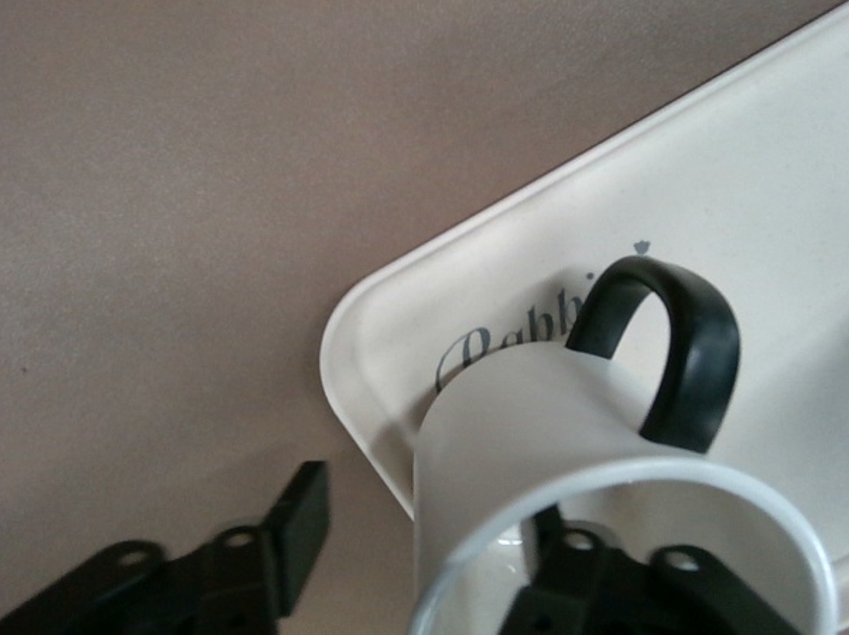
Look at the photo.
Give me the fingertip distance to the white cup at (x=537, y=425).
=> About 2.3 in from the white cup at (x=537, y=425).
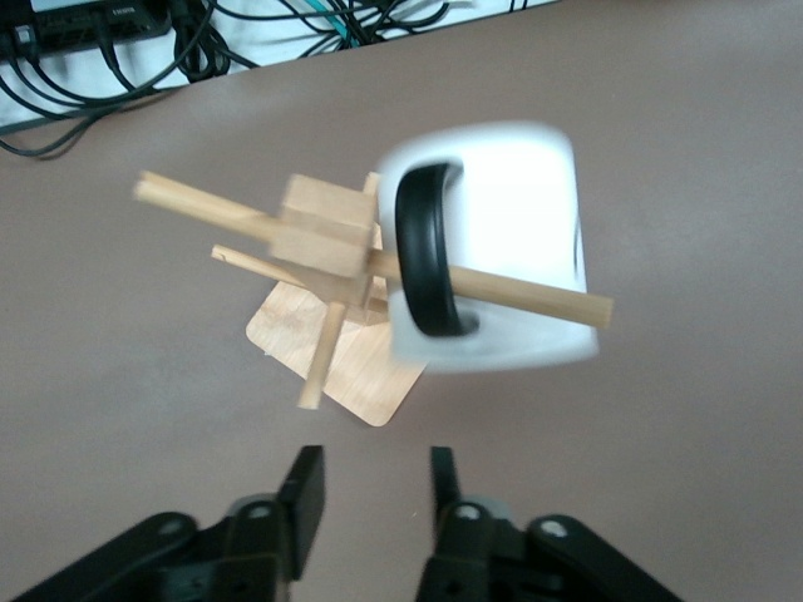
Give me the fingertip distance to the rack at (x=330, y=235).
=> About 3.4 in from the rack at (x=330, y=235).
